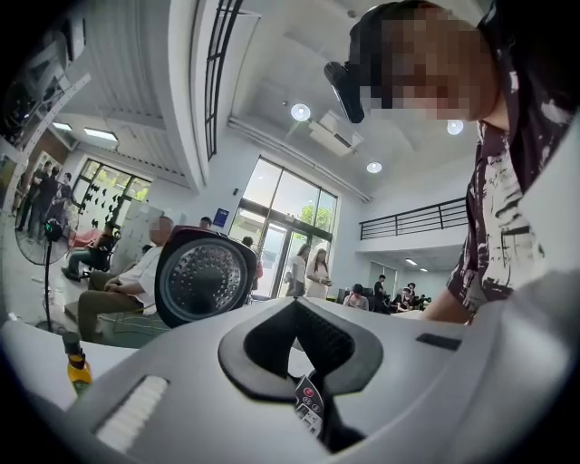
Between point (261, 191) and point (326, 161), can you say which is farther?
point (326, 161)

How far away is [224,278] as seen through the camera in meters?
0.348

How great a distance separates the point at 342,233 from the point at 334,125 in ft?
12.280

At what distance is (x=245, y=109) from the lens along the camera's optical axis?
3407 mm

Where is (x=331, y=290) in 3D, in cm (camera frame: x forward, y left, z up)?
(453.3, -139.9, -215.8)

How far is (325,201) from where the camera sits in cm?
535.8

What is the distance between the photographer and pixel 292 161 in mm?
4535

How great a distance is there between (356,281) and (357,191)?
3.792 m

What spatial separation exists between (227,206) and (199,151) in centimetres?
161.3

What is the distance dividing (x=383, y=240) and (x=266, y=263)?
4.162 meters

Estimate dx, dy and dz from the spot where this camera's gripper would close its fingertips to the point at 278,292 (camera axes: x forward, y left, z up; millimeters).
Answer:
(3860, 412, -1864)

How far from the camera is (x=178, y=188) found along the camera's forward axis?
2836 mm

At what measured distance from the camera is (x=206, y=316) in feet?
0.979

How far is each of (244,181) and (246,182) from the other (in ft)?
0.193

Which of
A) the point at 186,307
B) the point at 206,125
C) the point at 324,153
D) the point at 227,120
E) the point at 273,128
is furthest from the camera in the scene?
the point at 324,153

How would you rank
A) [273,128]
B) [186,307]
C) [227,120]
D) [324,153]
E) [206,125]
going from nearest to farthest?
[186,307] → [206,125] → [227,120] → [273,128] → [324,153]

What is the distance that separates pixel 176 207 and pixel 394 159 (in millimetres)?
7548

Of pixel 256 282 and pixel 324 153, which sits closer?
pixel 256 282

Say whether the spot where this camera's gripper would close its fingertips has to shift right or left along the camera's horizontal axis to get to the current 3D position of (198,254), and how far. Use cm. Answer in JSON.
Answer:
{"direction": "left", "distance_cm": 23.0}

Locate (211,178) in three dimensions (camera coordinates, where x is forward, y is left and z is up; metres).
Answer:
(3.283, 2.182, 1.413)

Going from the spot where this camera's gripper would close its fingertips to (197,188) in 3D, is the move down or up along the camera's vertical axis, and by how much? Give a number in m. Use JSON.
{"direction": "up", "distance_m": 1.049}

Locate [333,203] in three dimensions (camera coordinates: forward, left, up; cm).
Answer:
(555.9, -176.9, 111.6)

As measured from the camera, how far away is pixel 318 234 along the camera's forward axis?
489.1 cm

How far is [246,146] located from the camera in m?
3.872

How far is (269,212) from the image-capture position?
413.5 centimetres

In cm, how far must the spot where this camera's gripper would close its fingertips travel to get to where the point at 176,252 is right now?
28.7
